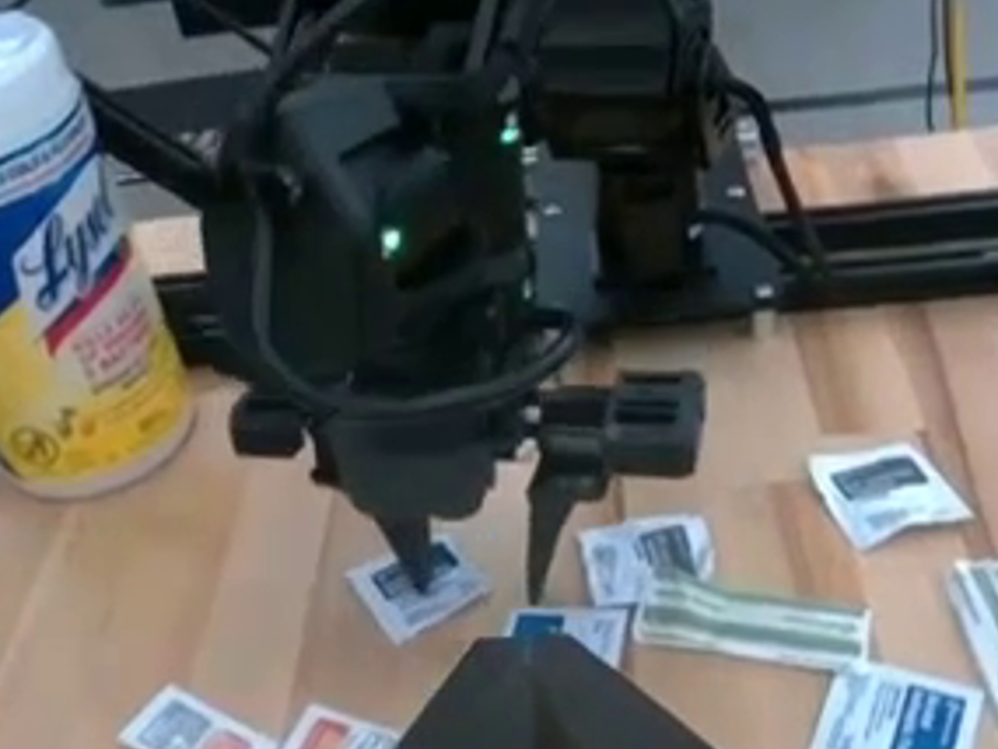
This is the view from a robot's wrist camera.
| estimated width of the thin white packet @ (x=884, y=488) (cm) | 5.2 |
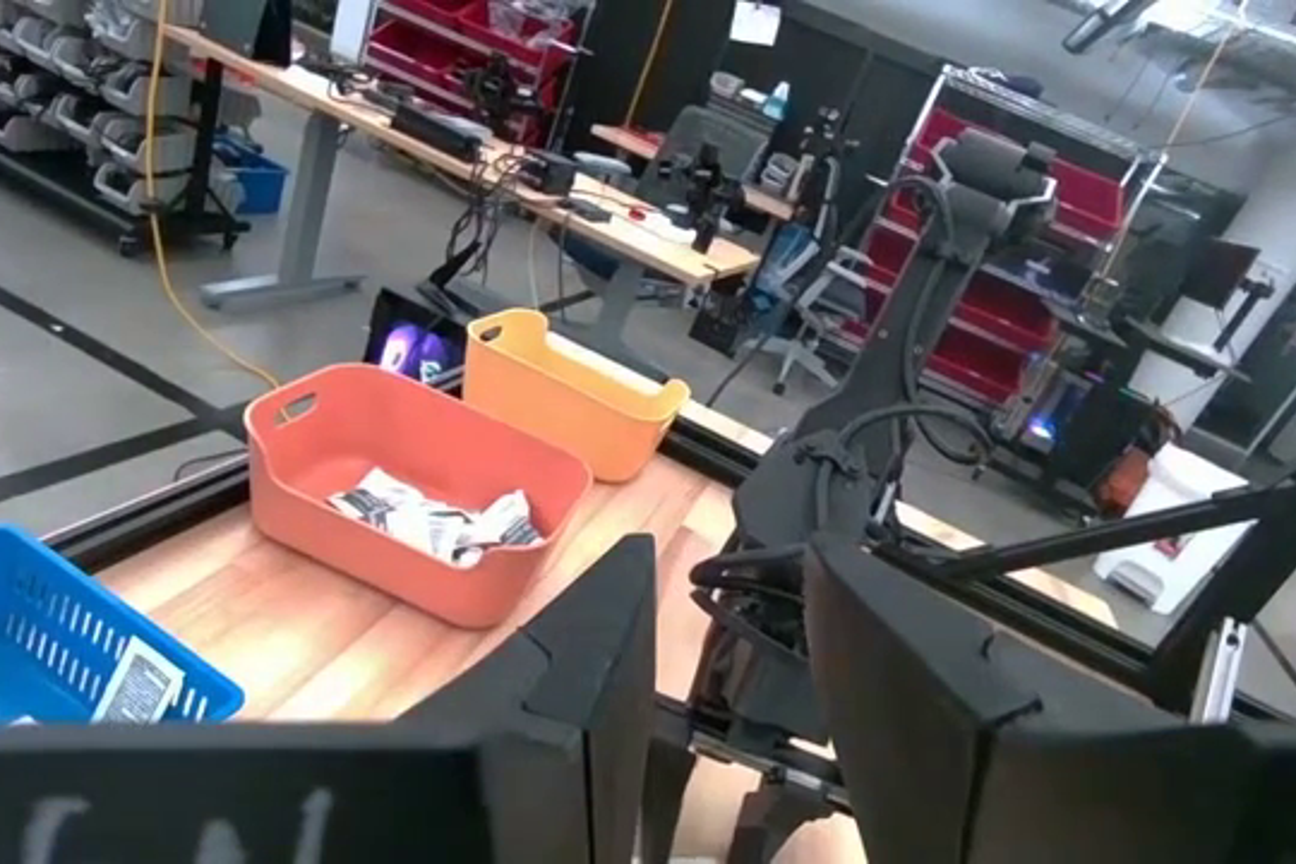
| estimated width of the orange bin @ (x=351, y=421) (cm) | 19.8 |
